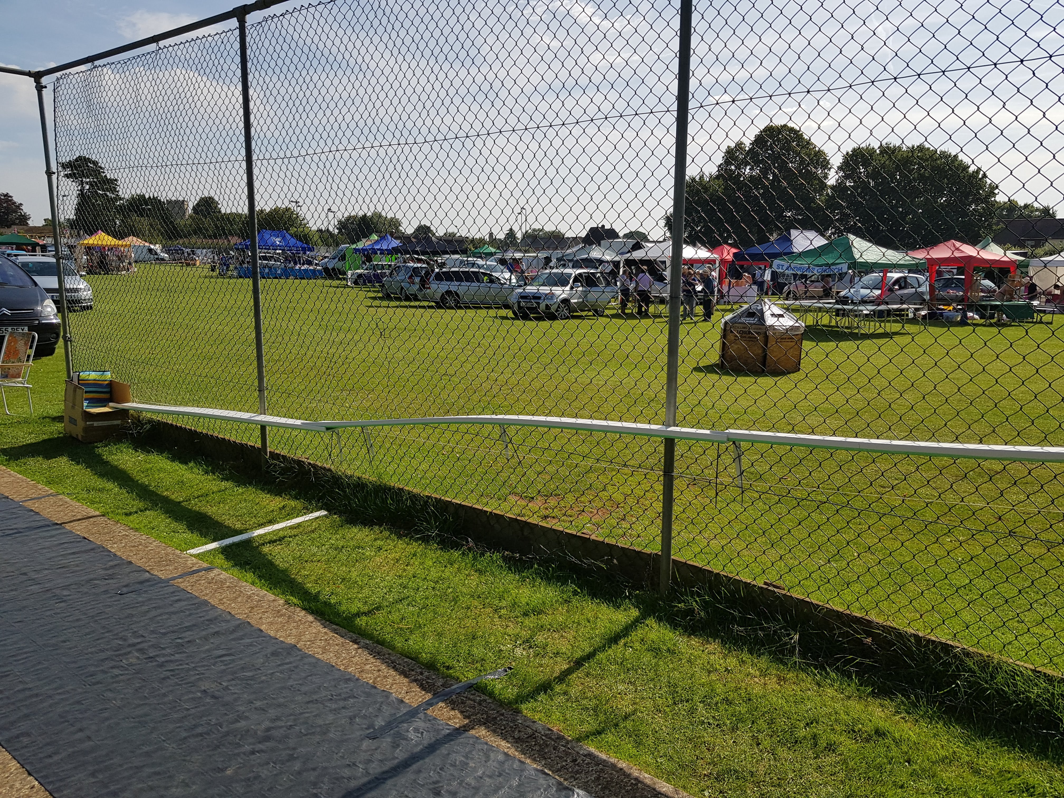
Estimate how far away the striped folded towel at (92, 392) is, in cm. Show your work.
Endpoints: (93, 371), (93, 409)
Real span ≈ 32.9 cm
Apparent span = 409 − 371 = 38 px
Focal length ≈ 780 px
Distance from the camera = focal length × real span / apparent span = 780 × 32.9 / 38 = 675.3 cm
